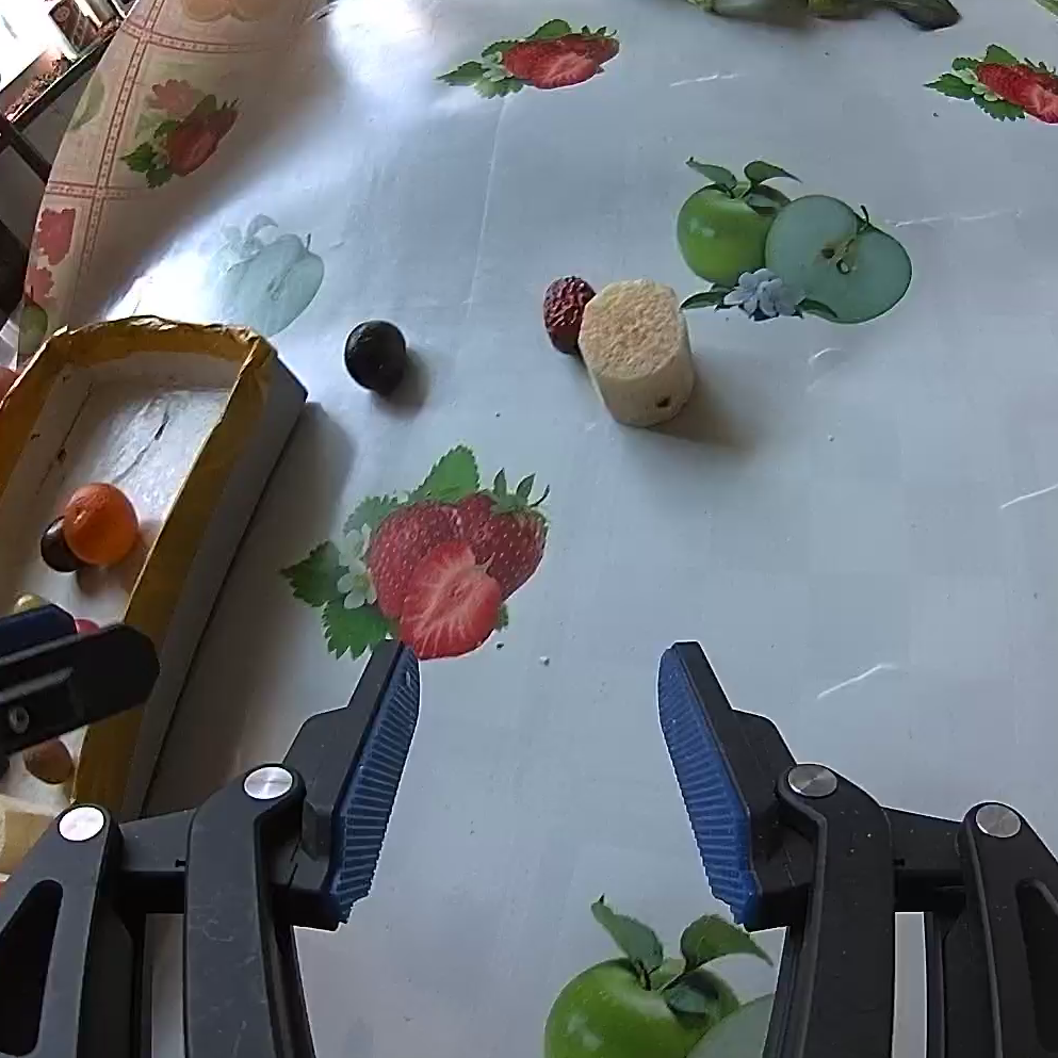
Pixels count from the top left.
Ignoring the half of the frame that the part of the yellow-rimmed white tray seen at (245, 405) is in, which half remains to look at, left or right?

right

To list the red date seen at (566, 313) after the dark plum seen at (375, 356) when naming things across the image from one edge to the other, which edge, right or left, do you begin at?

left

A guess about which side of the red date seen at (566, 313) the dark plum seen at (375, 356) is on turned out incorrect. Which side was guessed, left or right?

right

